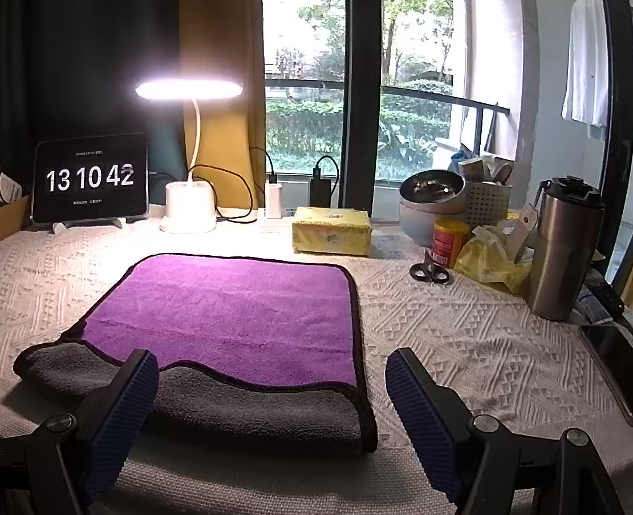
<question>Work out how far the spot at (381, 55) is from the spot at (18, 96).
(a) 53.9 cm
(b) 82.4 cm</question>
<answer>(b) 82.4 cm</answer>
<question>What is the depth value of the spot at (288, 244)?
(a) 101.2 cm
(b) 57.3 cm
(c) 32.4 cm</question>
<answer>(b) 57.3 cm</answer>
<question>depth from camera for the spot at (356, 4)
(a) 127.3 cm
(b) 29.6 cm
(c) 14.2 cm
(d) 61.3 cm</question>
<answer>(d) 61.3 cm</answer>
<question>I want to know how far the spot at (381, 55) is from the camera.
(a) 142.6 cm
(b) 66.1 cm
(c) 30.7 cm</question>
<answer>(b) 66.1 cm</answer>
